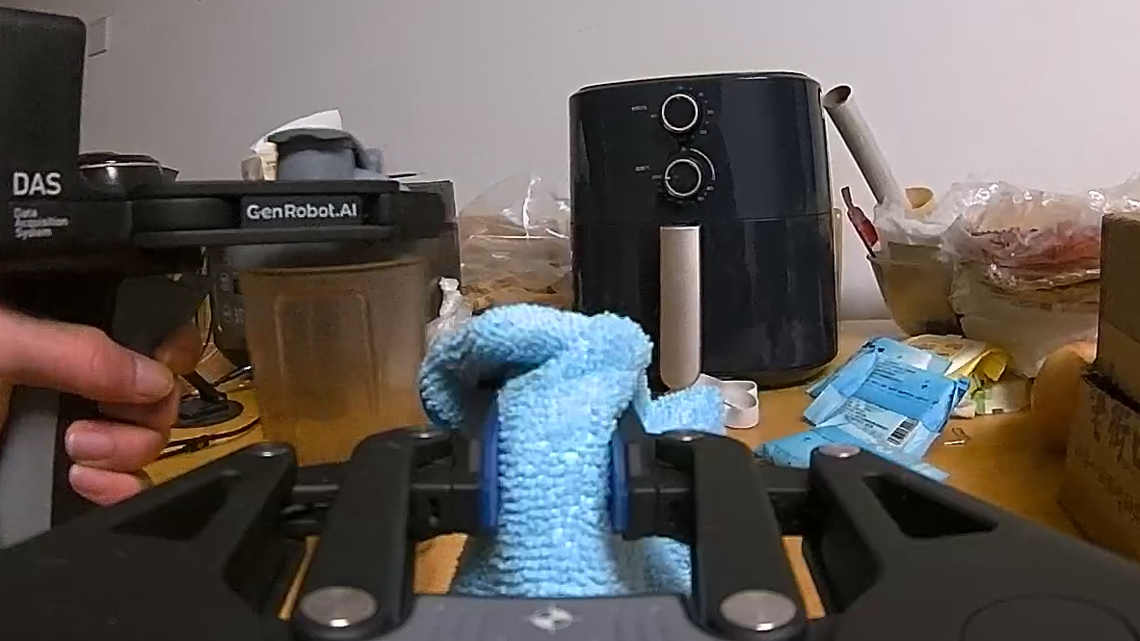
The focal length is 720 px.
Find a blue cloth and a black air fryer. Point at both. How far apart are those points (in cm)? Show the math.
Blue cloth: at (564, 374), depth: about 12.0 cm
Black air fryer: at (703, 222), depth: about 62.2 cm
Offset in the image plane: about 13.8 cm
Depth offset = 62.2 - 12.0 = 50.2 cm
Straight-line distance = sqrt(offset in the image plane^2 + depth offset^2) = sqrt(13.8^2 + 50.2^2) = 52.1 cm
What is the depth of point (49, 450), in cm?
18.7
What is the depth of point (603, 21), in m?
1.110
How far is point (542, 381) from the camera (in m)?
0.119
